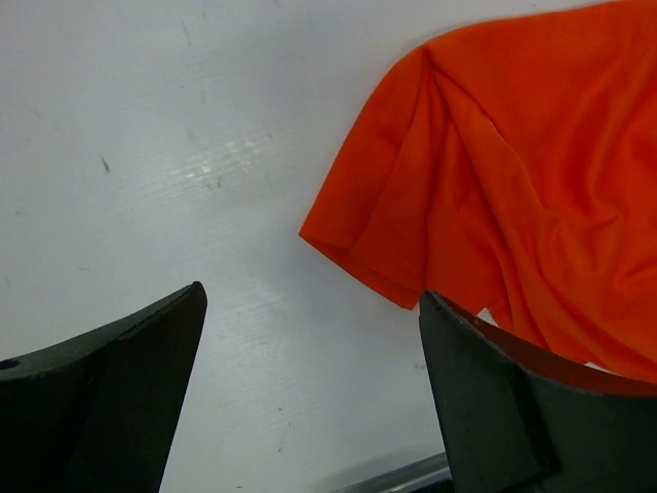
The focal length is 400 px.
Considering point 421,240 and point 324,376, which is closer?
point 421,240

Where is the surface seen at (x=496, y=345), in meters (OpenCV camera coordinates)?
(0.039, 0.022, 0.091)

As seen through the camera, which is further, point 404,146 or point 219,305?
point 219,305

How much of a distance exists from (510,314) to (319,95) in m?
0.215

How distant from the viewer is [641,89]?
0.936ft

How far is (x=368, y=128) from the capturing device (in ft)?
0.927

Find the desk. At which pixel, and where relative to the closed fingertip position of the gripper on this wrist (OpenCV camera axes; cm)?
(155, 154), offset (-11.5, -8.4, 13.2)

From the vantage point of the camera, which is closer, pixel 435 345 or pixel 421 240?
pixel 435 345

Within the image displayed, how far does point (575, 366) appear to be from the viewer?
8.1 centimetres

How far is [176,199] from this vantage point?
11.32 inches

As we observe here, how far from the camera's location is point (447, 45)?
0.856ft

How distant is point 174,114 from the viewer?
0.278 metres

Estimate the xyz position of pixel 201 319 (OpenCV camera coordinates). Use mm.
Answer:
(-46, 26, 148)

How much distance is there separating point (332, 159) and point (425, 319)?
17.8 centimetres

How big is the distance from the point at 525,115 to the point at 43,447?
1.028 feet

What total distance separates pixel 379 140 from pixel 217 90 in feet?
0.387

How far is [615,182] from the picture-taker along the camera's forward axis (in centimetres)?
29.9

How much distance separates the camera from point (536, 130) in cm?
28.7
